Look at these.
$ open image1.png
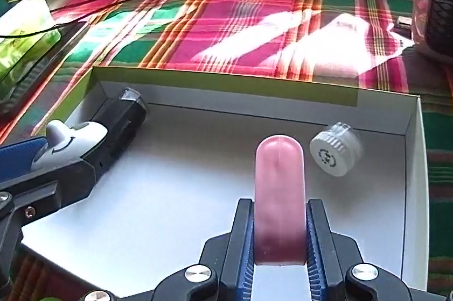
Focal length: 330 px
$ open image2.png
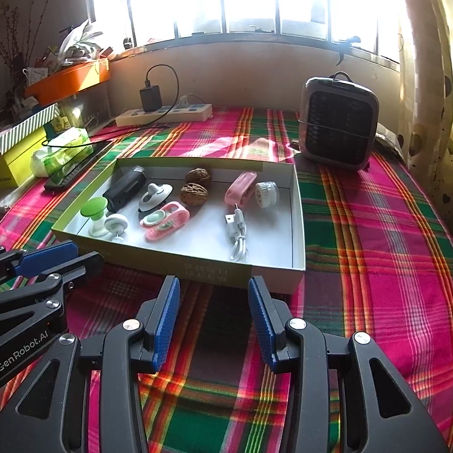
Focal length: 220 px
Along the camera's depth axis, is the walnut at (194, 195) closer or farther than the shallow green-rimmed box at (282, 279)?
farther
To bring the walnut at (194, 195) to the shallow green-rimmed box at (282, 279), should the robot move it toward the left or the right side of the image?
right
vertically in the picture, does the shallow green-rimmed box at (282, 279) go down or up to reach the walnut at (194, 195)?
up
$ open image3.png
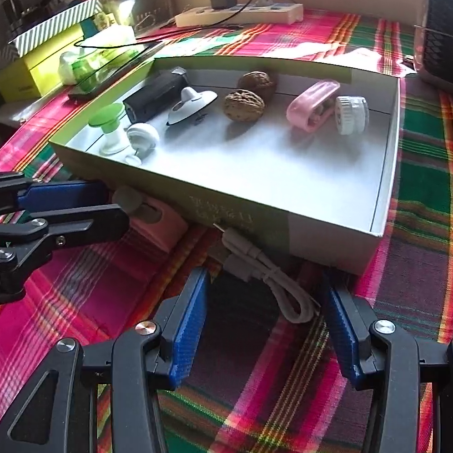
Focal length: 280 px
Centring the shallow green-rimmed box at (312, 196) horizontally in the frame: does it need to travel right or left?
left
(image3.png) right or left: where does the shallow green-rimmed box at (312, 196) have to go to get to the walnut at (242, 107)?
left
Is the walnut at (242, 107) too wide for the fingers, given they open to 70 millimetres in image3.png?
no
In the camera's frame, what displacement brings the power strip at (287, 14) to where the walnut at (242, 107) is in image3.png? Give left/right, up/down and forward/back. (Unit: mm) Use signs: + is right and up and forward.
[-56, -241, -193]
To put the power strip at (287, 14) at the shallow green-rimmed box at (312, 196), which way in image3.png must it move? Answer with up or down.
down
